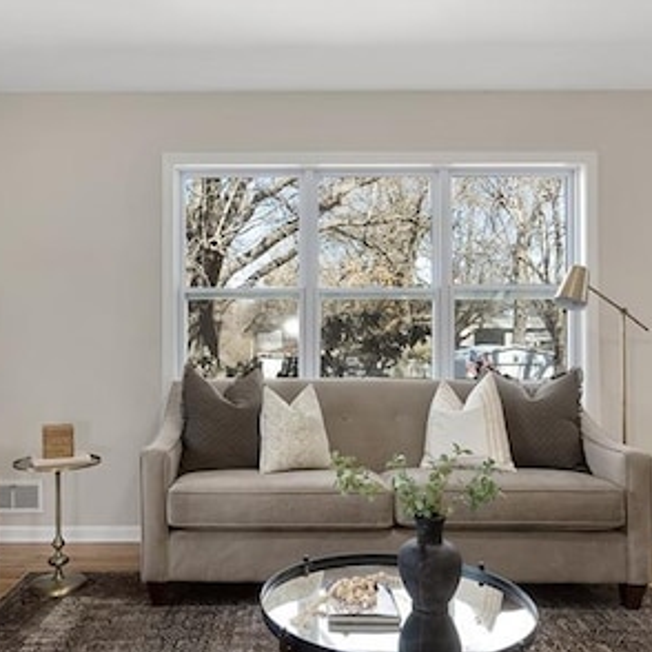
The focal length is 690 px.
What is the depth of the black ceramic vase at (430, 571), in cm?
192.5
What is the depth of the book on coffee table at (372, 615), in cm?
193.0
